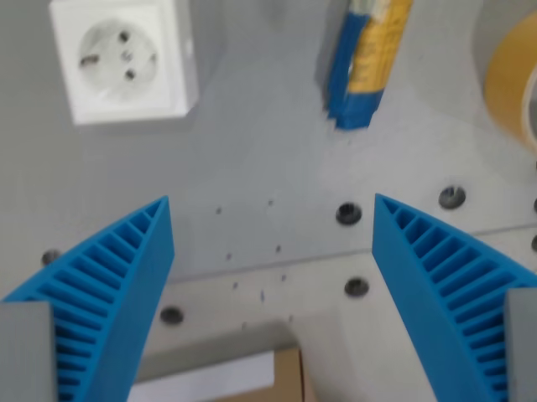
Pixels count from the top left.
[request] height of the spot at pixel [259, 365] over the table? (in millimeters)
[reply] 19 mm
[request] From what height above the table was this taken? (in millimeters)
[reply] 318 mm
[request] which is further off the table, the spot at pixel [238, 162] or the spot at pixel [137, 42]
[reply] The spot at pixel [137, 42]
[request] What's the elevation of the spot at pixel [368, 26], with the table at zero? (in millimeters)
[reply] 35 mm
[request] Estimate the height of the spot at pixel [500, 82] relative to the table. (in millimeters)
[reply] 18 mm
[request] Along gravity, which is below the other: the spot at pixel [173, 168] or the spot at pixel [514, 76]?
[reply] The spot at pixel [173, 168]
